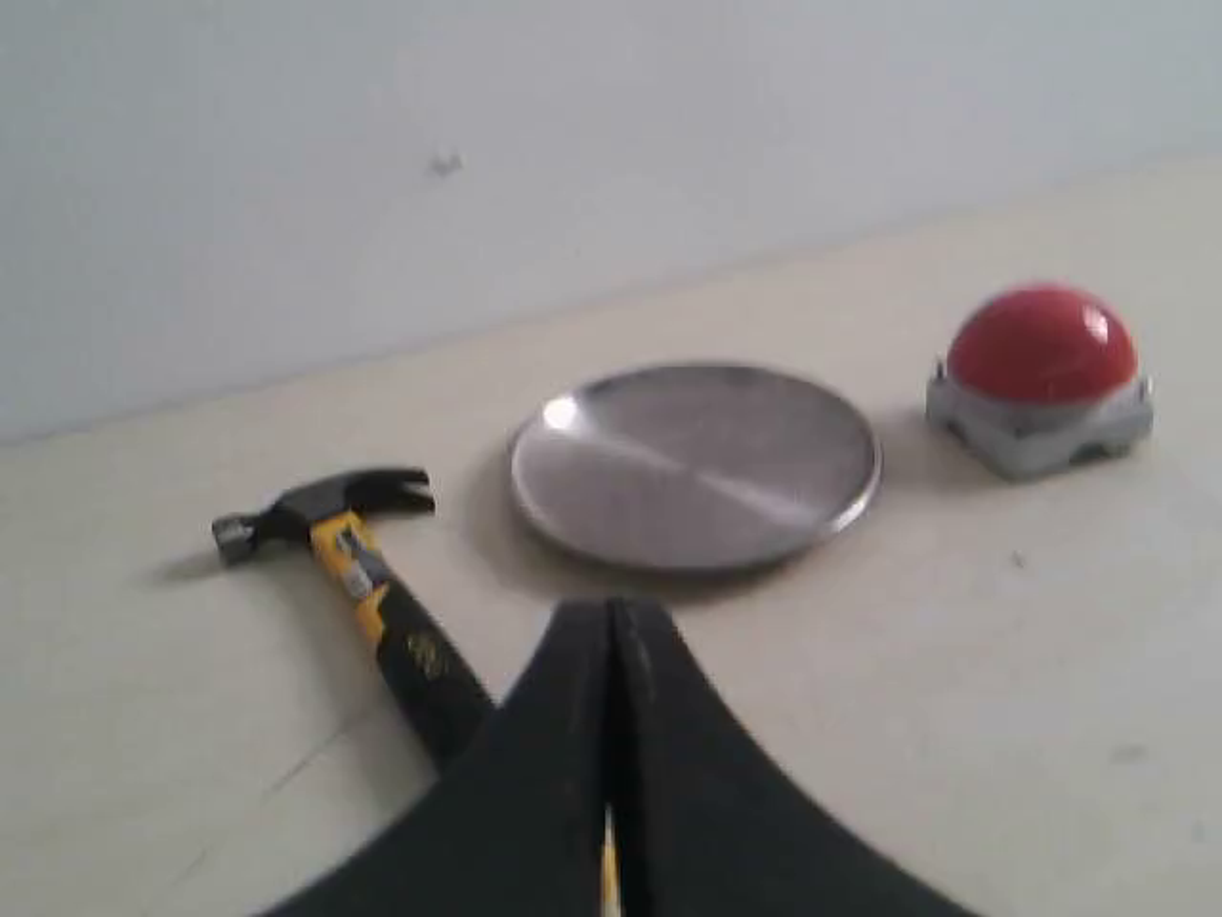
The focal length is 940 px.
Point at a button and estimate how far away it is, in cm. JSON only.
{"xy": [1045, 369], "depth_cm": 47.3}
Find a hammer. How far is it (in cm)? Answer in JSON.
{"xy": [365, 583], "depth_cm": 43.1}
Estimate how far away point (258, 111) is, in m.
0.593
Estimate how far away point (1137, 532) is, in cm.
44.4
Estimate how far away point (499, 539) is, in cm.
48.5
